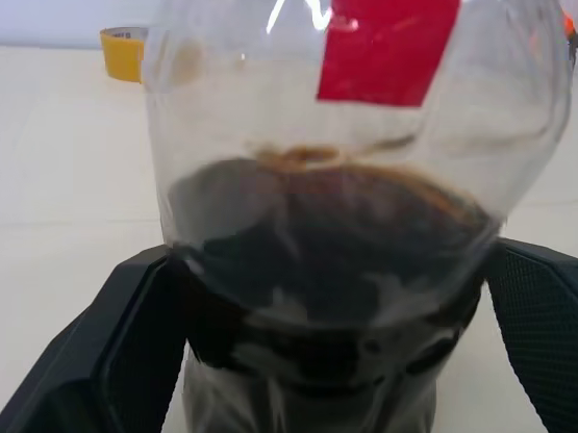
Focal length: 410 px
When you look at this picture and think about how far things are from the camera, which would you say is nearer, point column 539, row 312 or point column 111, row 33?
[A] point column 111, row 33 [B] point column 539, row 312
[B] point column 539, row 312

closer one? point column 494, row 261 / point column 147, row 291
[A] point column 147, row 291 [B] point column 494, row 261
[A] point column 147, row 291

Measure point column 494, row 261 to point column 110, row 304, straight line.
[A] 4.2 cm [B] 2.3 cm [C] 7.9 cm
[C] 7.9 cm

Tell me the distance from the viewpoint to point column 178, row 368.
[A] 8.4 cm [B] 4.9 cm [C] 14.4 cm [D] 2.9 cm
[A] 8.4 cm

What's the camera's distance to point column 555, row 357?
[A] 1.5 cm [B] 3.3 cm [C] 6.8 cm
[C] 6.8 cm

